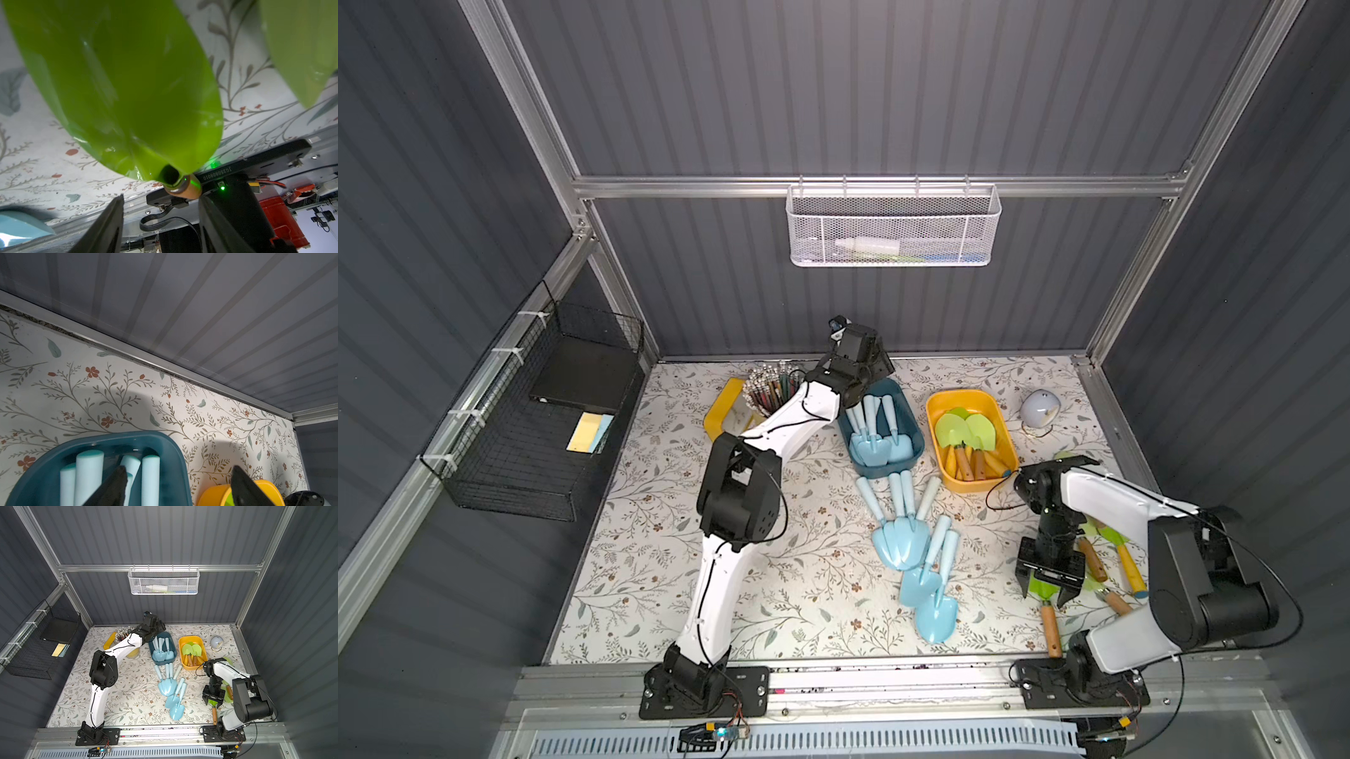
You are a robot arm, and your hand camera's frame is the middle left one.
Would moving the gripper 200 millimetres in its pointing direction leave it still before the teal box at (167, 446)?
No
Align with the teal box at (167, 446): left or right?
Left
